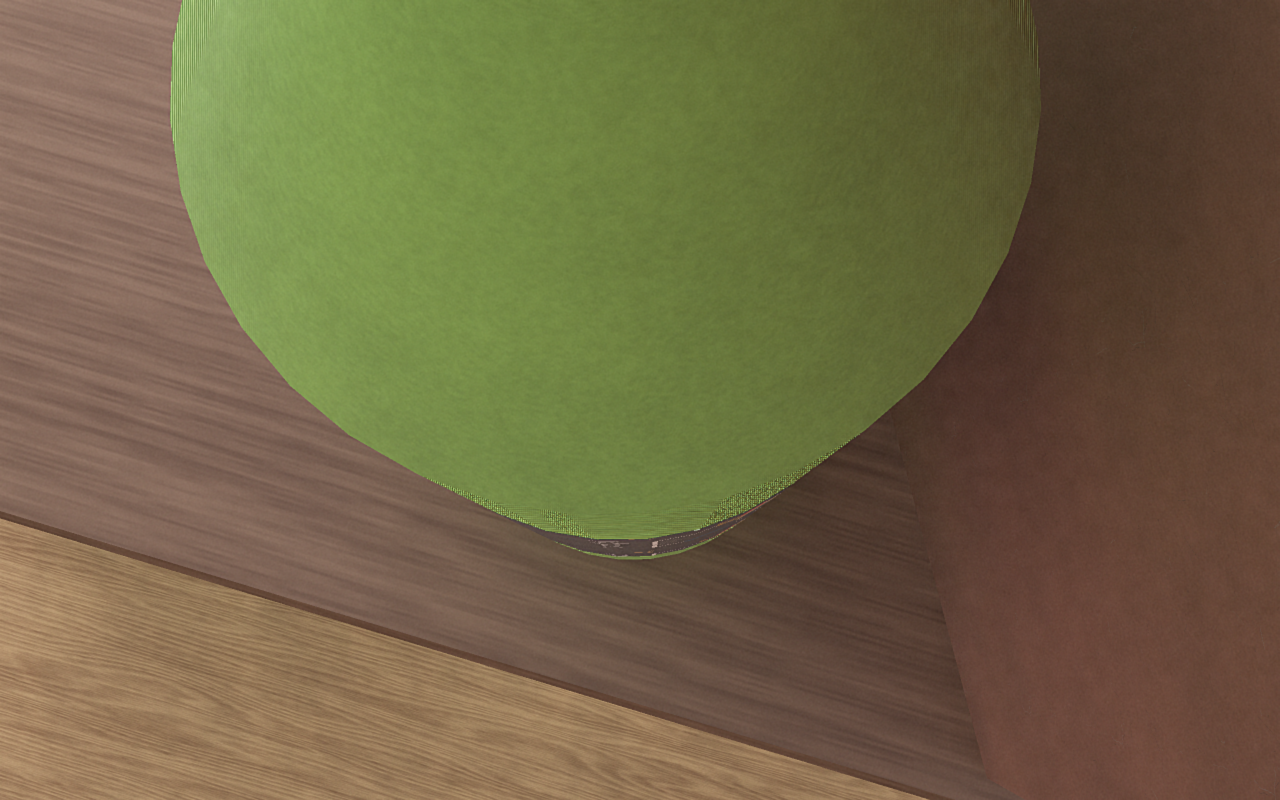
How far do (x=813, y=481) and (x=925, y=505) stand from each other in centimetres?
3.0

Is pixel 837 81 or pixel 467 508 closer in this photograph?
pixel 837 81

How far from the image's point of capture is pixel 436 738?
41.05 inches

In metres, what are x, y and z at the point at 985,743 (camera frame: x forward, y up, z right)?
(0.356, -0.084, 0.084)

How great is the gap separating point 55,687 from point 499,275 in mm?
1044

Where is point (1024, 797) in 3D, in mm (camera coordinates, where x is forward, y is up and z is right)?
(328, -89, 86)

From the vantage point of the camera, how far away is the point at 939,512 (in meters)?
0.35

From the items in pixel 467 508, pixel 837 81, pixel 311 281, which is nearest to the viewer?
pixel 837 81

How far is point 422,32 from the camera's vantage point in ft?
0.32

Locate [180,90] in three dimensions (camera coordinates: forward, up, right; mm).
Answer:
(142, 30, -45)

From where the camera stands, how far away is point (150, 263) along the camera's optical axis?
38.3 centimetres

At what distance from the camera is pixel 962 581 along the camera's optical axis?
339 millimetres

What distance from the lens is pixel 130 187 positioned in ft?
1.26

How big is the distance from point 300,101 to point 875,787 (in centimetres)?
98.9

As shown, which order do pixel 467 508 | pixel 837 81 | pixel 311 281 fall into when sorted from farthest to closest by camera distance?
pixel 467 508, pixel 311 281, pixel 837 81

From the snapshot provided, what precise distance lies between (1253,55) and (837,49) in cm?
6.3

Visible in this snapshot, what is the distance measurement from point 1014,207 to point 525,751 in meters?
0.94

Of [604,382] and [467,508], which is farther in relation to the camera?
[467,508]

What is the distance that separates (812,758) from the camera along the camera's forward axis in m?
0.37

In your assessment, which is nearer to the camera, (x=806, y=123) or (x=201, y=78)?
(x=806, y=123)

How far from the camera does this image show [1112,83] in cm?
18.2

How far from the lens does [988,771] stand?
1.183 feet

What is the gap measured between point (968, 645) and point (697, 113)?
27.1 cm
